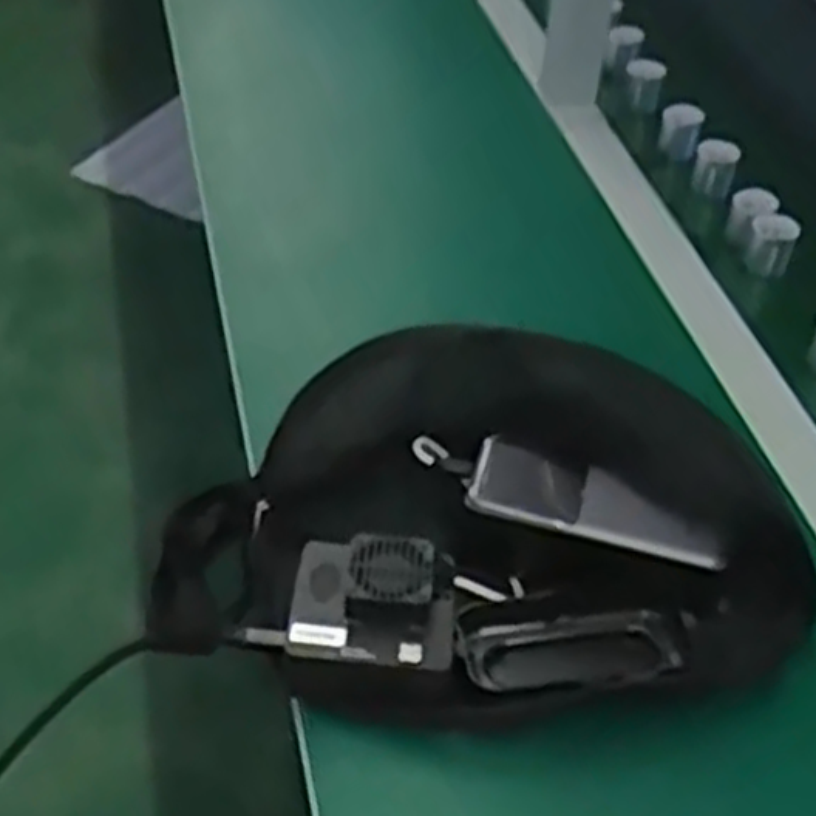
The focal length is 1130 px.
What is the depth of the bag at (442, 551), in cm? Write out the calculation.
Endpoints: (149, 588), (815, 588)
Actual size ~ 34.3 cm
Apparent size = 815 - 149 = 666 px
Depth = focal length * actual size / apparent size = 1130 * 34.3 / 666 = 58.2 cm
